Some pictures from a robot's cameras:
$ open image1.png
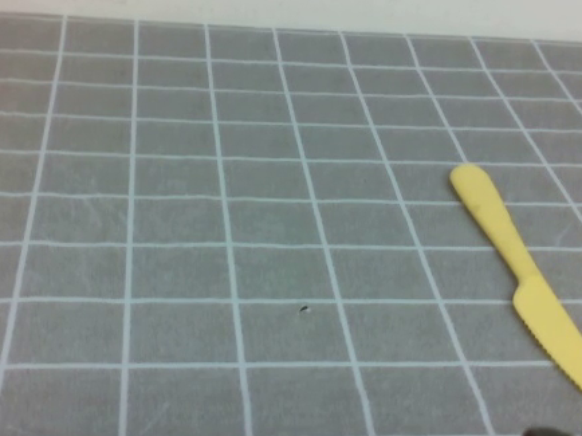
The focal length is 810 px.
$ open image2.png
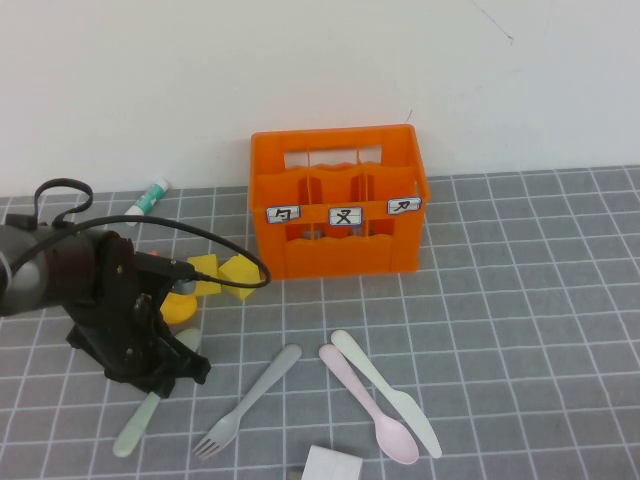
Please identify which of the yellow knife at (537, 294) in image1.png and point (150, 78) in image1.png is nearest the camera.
yellow knife at (537, 294) in image1.png
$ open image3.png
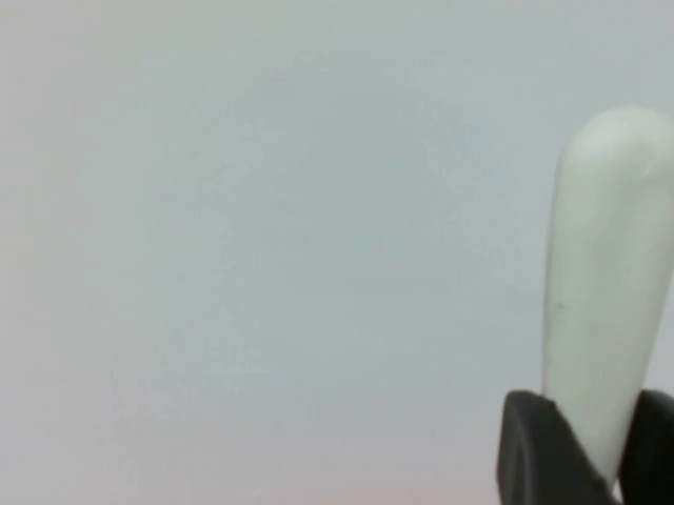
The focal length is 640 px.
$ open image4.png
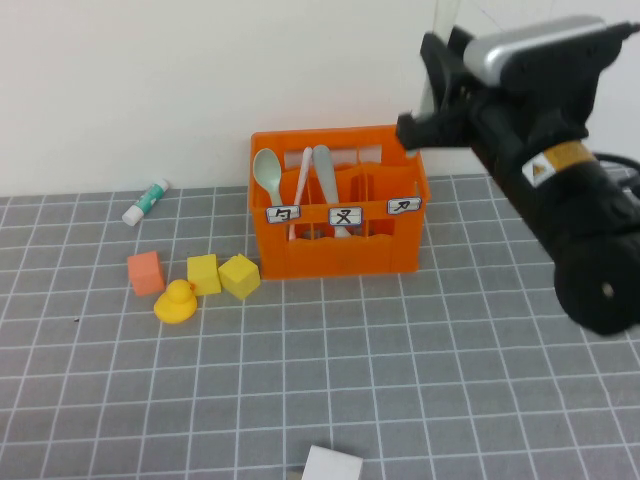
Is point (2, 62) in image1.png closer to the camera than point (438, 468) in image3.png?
no
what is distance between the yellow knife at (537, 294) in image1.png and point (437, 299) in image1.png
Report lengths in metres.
0.052
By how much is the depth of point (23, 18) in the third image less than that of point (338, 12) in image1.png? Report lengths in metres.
0.276
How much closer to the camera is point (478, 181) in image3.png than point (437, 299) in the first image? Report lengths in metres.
0.069
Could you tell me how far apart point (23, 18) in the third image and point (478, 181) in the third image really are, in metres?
0.269
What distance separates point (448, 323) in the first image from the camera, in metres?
0.404
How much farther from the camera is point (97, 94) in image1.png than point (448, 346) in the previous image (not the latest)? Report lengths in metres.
0.153
